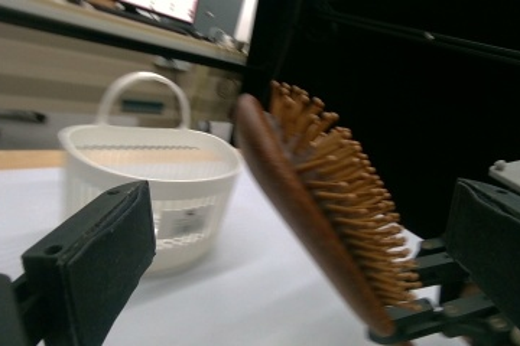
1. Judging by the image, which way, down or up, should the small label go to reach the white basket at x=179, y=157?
up
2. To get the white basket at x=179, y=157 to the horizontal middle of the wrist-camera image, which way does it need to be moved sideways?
right
